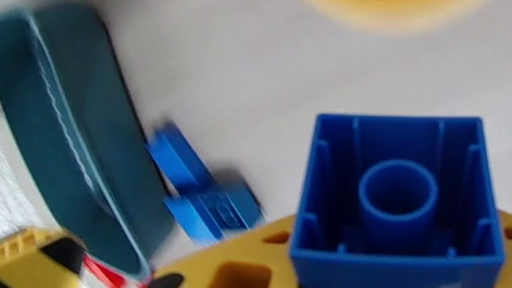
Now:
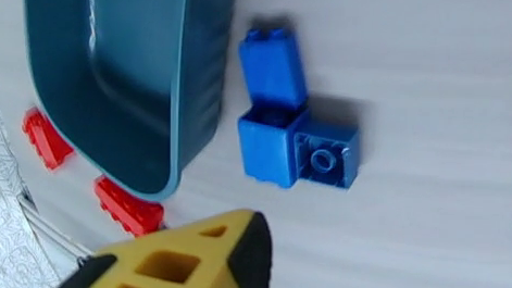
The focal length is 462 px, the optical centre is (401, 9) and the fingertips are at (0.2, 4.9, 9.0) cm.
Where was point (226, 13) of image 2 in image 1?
[131, 130]
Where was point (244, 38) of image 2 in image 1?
[156, 143]
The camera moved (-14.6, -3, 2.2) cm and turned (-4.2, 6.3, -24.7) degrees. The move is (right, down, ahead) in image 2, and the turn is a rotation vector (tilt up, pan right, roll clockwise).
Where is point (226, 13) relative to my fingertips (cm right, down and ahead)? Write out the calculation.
Match in image 1: (131, 130)
Lens distortion: too large to triangulate
Depth by eye ≈ 23.9 cm
Right of the camera ≈ -9.6 cm
Down from the camera ≈ 0.2 cm
Offset = (right, down, depth) − fingertips = (-9.6, 0.2, 23.9) − (0.2, 4.9, 9.0) = (-9.8, -4.7, 14.9) cm
Between the fingers? no
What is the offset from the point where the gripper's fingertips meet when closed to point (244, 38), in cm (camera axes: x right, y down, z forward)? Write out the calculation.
Match in image 1: (156, 143)
Lens distortion: too large to triangulate
Depth by eye ≈ 25.9 cm
Right of the camera ≈ -9.3 cm
Down from the camera ≈ 1.7 cm
Offset = (right, down, depth) − fingertips = (-9.3, 1.7, 25.9) − (0.2, 4.9, 9.0) = (-9.5, -3.2, 16.9) cm
Between the fingers? no
